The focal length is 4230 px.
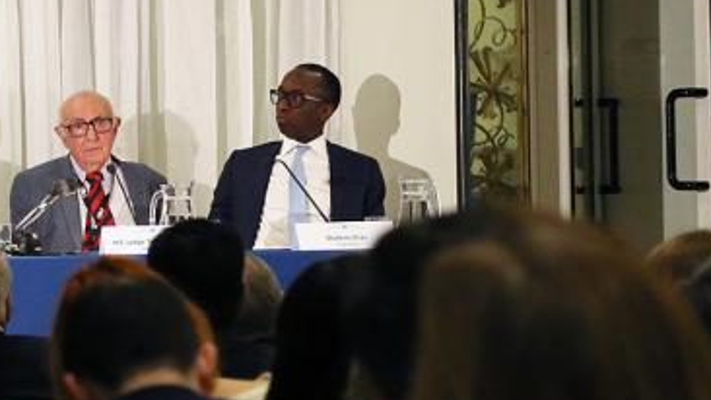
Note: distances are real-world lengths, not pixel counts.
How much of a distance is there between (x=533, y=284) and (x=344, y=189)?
12.4 m

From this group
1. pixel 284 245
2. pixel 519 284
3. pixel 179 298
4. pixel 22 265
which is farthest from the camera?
pixel 284 245

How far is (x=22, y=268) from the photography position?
11.6 metres

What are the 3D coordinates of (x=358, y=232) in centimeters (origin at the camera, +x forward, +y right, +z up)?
(1250, 1, -9)

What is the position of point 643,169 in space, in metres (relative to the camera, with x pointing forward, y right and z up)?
(17.33, 1.18, 0.12)

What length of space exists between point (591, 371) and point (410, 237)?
1.09 metres

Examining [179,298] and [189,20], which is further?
[189,20]

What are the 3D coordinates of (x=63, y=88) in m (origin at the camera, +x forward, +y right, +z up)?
(15.82, -1.09, 0.42)

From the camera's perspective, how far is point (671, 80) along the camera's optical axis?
16664mm

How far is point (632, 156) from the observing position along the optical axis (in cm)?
1737

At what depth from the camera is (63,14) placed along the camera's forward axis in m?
15.9

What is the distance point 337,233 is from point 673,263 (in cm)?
573

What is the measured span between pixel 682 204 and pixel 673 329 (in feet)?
47.2

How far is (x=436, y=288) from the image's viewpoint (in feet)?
7.51

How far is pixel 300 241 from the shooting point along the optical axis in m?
12.4

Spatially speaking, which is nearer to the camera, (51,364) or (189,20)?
(51,364)

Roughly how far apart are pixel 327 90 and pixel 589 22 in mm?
2786

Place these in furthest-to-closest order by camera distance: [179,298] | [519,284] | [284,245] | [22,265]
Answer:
1. [284,245]
2. [22,265]
3. [179,298]
4. [519,284]

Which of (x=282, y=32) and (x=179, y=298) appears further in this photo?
(x=282, y=32)

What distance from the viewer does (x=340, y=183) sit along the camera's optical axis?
14.6 m

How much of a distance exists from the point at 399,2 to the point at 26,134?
164 centimetres

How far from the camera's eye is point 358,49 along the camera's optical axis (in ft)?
53.8

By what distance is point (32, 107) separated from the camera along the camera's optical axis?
51.6 ft
